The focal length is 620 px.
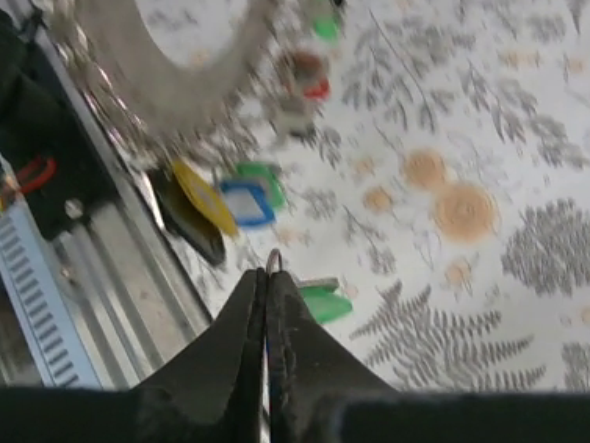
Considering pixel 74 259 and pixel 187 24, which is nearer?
pixel 74 259

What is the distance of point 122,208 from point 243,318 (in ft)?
1.282

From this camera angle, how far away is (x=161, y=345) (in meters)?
0.434

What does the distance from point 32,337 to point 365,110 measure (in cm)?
30.4

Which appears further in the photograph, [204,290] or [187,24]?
[187,24]

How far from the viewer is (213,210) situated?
0.619 feet

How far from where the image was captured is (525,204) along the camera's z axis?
399mm

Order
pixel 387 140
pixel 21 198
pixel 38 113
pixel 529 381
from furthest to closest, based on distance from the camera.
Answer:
pixel 21 198 > pixel 38 113 > pixel 387 140 > pixel 529 381

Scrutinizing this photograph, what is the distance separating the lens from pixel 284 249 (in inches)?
17.03

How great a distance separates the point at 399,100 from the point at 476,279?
0.140m

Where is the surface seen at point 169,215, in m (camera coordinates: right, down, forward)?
(-0.037, -0.002, 0.181)

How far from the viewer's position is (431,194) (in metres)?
0.417

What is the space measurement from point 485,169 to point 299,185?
0.128 m

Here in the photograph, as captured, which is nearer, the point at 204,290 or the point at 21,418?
the point at 21,418

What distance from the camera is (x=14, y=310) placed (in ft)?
1.557

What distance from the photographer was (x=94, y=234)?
47.7 cm

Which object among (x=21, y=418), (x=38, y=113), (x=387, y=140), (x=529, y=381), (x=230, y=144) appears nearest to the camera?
(x=21, y=418)

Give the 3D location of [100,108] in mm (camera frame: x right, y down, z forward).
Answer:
(-51, -30, 158)

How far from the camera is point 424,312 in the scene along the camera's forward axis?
1.294 ft

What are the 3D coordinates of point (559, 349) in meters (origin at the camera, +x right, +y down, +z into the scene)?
(0.156, 0.076, 0.368)

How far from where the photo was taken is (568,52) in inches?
16.66

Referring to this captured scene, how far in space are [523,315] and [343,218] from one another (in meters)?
0.131

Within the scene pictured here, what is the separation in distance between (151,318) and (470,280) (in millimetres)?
223
